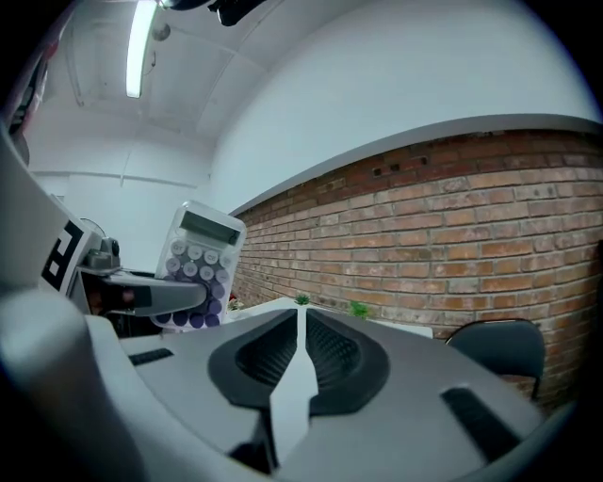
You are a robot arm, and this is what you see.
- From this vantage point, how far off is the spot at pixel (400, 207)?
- Roughly 46.5cm.
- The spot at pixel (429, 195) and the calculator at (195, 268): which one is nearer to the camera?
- The calculator at (195, 268).
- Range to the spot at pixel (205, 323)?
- Roughly 13.1cm.
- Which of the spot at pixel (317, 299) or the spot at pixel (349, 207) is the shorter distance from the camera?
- The spot at pixel (349, 207).
